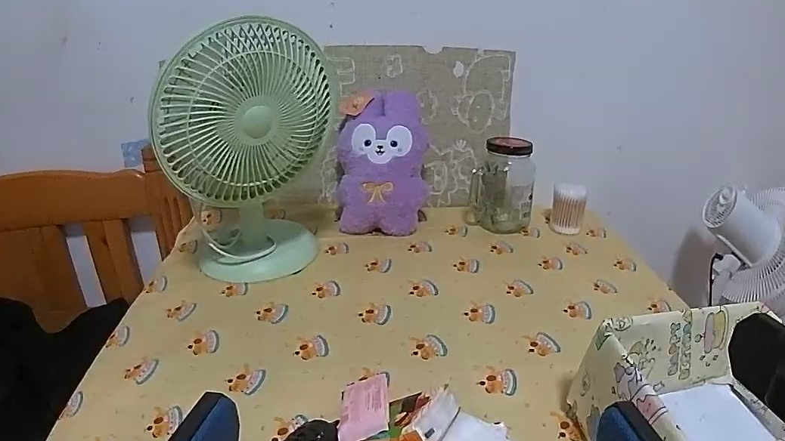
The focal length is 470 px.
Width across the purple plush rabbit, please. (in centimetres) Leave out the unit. 12.6
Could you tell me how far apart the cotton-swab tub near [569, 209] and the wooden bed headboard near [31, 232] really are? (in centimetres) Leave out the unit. 101.5
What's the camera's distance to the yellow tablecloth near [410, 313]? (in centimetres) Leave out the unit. 51.9
